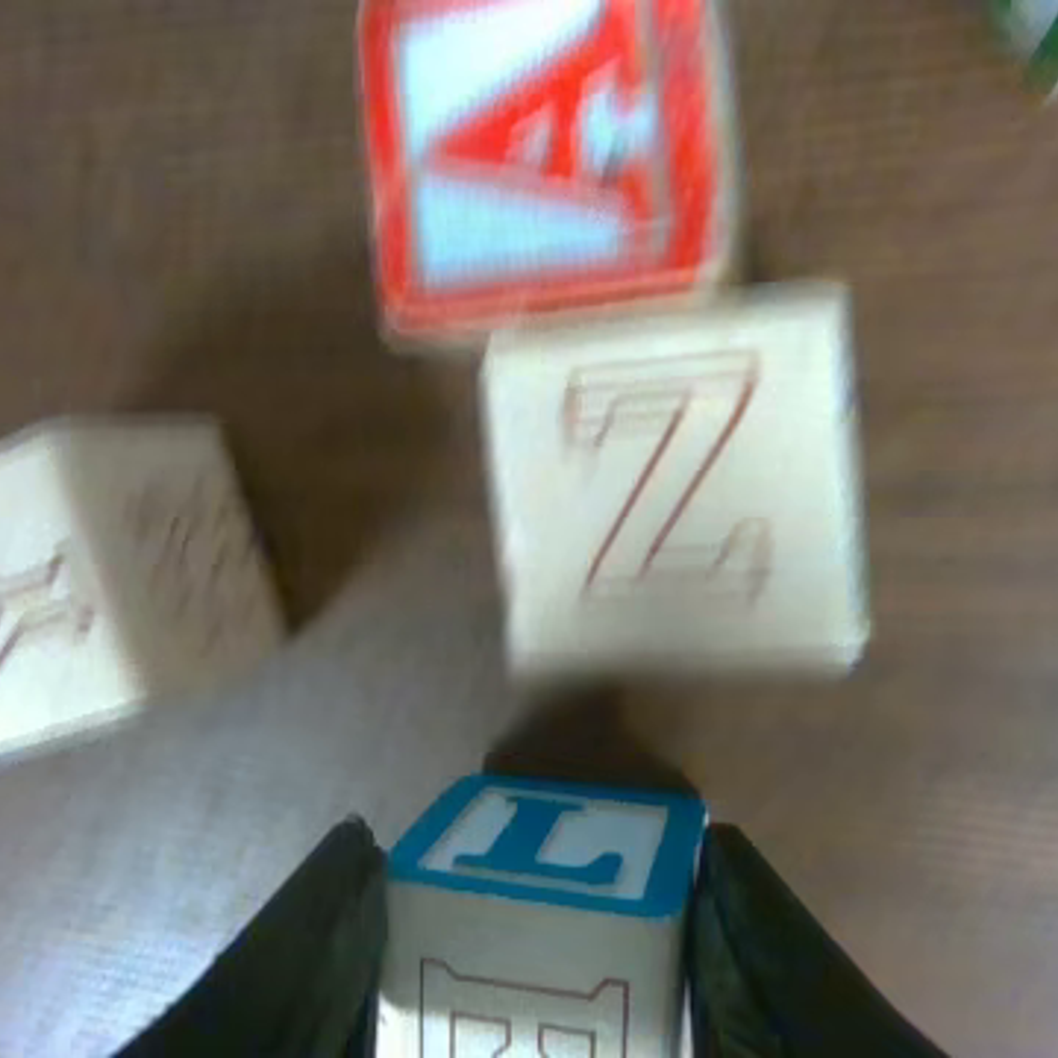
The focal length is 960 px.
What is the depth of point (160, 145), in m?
0.124
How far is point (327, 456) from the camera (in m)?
0.122
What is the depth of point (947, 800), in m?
0.107
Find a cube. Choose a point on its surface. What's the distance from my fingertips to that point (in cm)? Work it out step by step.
Where the fingertips would meet: pixel (530, 876), depth ≈ 9.5 cm
Cube: pixel (74, 586), depth ≈ 9.7 cm
Forward = object depth − fingertip depth = 9.7 − 9.5 = 0.2 cm
Right of the fingertips ≈ -4.7 cm
Down from the fingertips ≈ -2.9 cm
Straight-line distance = √(forward² + right² + down²) = √(0.2² + (-4.7)² + (-2.9)²) = 5.5 cm
